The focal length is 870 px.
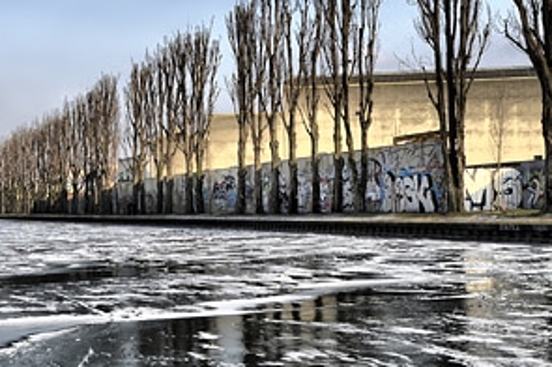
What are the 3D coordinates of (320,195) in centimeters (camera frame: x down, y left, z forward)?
(68, -242, 4866)

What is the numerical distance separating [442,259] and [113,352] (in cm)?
1095

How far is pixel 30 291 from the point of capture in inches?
470

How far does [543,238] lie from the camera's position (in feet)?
71.1

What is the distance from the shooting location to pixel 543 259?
16.4 metres

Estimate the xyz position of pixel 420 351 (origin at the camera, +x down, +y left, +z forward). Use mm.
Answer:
(1320, -1121, 6997)

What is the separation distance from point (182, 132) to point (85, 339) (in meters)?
51.7

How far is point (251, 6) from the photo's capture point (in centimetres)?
4997

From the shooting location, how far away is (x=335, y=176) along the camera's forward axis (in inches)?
1715

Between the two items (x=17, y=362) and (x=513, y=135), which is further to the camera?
(x=513, y=135)

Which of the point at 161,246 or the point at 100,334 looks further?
the point at 161,246

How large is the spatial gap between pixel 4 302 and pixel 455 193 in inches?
1013

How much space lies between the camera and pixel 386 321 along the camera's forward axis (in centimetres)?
874

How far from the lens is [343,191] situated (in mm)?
46320

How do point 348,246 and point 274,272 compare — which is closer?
point 274,272

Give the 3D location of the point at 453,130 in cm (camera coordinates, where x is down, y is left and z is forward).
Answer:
(-203, -672, 3426)

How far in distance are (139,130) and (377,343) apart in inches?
2340

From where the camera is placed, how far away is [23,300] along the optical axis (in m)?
10.7

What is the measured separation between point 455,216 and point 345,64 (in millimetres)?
13294

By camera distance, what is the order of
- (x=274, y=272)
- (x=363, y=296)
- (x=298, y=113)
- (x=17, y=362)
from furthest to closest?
(x=298, y=113), (x=274, y=272), (x=363, y=296), (x=17, y=362)

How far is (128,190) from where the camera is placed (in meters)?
73.1

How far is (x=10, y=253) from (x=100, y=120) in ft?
174

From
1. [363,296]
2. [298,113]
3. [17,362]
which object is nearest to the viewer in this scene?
[17,362]
